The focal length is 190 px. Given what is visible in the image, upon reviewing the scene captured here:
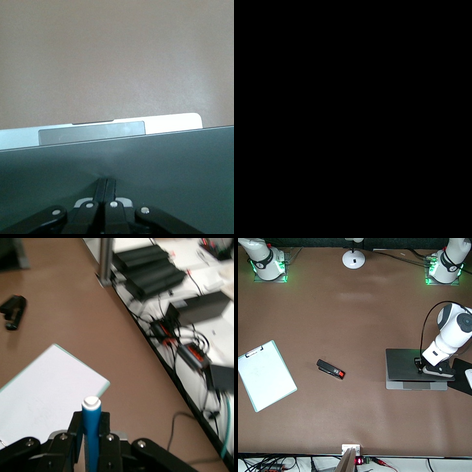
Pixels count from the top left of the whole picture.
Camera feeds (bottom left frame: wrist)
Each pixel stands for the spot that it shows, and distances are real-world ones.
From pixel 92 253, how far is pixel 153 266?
32.2 centimetres

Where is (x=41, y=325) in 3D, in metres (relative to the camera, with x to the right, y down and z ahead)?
(-0.258, -0.101, 0.630)

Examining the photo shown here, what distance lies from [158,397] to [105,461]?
0.46 metres

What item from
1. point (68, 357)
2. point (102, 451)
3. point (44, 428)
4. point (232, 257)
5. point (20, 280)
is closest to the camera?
point (102, 451)

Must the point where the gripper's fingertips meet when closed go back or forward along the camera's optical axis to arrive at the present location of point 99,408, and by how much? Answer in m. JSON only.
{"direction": "back", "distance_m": 0.018}

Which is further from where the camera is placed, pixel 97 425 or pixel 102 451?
pixel 97 425

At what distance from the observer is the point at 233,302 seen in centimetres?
83.6

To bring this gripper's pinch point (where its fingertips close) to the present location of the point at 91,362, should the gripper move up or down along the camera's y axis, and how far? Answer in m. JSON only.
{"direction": "up", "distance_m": 0.039}

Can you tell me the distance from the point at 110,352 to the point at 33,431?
0.31 meters

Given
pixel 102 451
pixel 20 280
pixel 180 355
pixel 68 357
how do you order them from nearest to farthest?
pixel 102 451
pixel 68 357
pixel 180 355
pixel 20 280

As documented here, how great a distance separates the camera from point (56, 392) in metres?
0.50

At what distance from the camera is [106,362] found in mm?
578

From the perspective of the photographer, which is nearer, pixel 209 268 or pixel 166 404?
pixel 166 404

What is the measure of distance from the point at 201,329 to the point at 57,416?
58.2 cm

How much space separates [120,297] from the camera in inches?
30.37

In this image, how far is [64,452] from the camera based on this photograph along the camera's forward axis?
10.1 centimetres

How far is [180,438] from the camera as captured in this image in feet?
1.56

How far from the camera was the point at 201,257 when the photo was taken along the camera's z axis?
3.379ft

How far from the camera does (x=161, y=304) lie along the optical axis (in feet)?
2.50

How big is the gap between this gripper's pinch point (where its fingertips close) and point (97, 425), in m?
0.02

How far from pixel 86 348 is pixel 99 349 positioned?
0.04 metres

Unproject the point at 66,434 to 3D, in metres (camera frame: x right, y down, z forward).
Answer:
(-0.033, 0.051, 0.119)

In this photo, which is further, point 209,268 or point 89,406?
point 209,268

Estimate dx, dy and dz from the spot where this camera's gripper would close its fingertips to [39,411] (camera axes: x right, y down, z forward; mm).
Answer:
(-177, 83, 304)

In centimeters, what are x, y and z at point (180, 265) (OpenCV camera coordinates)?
(31.6, -44.7, 95.9)

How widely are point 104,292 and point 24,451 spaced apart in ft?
2.40

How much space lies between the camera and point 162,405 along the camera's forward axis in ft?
1.71
